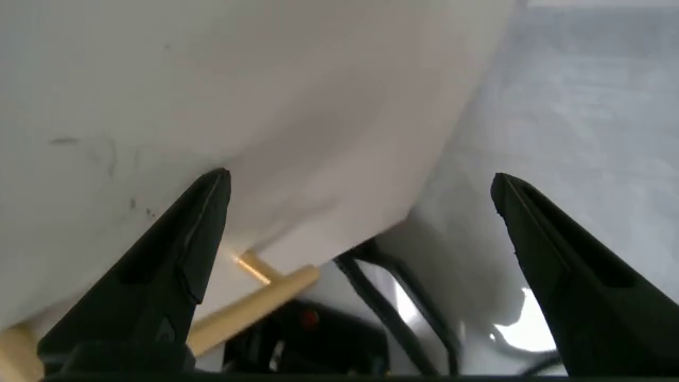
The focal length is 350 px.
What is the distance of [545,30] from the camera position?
0.613m

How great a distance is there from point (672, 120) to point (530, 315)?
397mm

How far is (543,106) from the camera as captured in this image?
0.617m

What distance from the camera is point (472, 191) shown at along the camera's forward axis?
659 millimetres

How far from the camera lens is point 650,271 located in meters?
0.566

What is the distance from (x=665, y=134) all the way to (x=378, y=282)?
525 mm

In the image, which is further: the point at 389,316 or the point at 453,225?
the point at 453,225

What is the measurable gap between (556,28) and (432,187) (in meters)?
0.354

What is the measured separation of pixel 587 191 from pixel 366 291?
427 mm

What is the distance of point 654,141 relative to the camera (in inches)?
22.03

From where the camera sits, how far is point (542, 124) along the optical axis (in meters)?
0.617

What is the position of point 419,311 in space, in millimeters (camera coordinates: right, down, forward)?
(116, 172, 491)

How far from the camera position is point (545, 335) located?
2.065ft

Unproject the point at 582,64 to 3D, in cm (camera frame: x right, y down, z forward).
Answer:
(42.5, -21.8, 59.5)

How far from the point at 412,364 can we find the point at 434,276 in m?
0.251

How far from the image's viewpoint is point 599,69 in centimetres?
58.6

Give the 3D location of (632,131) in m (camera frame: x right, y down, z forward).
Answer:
(0.491, -0.098, 0.570)

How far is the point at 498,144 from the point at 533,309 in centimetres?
31.0

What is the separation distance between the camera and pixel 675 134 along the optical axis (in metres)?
0.550
